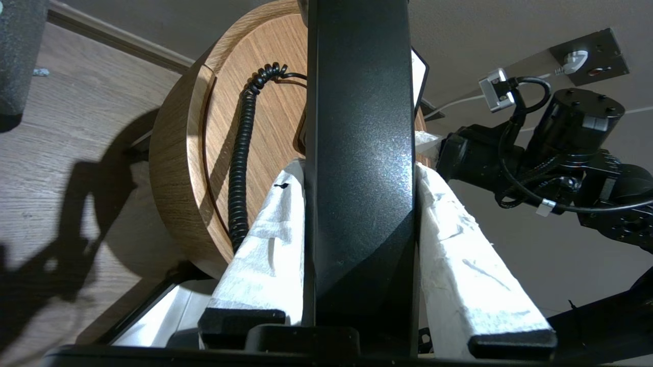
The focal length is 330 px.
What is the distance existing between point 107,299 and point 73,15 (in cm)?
62.3

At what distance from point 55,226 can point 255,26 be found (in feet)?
2.126

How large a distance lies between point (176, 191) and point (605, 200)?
442mm

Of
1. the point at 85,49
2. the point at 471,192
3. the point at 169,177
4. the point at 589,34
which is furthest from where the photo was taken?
the point at 471,192

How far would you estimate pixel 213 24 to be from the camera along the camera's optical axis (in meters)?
0.683

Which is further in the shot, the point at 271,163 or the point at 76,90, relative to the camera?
the point at 76,90

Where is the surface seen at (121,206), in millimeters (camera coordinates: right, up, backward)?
(-493, -38, -780)

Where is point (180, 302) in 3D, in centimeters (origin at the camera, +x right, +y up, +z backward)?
(-28.2, -21.4, -62.8)

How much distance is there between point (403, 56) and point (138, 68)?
2.877 ft

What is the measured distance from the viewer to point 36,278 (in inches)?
26.94

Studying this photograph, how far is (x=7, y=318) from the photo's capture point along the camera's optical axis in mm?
655

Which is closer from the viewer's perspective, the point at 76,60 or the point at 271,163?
the point at 271,163

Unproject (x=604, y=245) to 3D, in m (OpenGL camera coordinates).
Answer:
(0.647, -0.131, -0.780)

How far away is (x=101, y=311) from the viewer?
2.497 ft

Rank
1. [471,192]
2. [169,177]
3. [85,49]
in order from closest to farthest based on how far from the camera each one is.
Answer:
1. [169,177]
2. [85,49]
3. [471,192]

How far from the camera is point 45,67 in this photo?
0.683 meters

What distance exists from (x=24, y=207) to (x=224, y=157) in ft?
2.009

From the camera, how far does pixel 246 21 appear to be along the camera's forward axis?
1.242 feet

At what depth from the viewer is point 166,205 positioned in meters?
0.352

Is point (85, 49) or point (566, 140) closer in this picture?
point (566, 140)

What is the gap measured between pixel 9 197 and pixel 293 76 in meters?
0.663

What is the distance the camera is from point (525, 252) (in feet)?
2.953

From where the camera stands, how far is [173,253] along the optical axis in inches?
33.73
